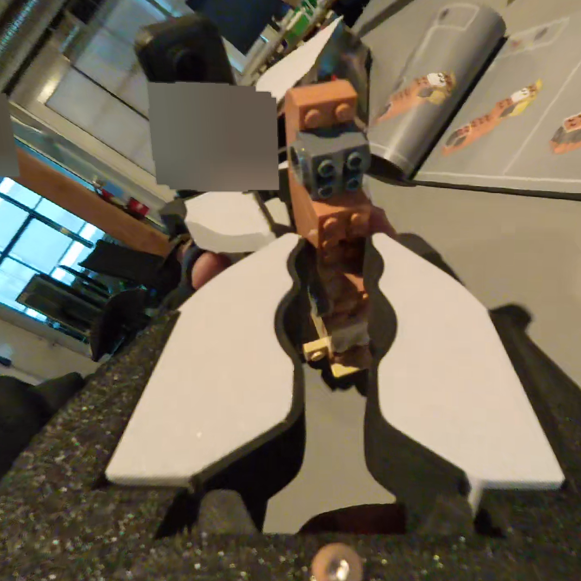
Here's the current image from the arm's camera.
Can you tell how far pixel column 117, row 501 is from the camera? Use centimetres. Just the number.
6.4
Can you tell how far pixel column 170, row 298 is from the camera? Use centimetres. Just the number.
39.6
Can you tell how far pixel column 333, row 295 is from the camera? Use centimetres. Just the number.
13.4
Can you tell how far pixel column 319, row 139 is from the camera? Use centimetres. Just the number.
11.3
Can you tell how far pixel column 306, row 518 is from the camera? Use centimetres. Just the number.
22.3
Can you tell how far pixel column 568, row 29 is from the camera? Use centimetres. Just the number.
23.5
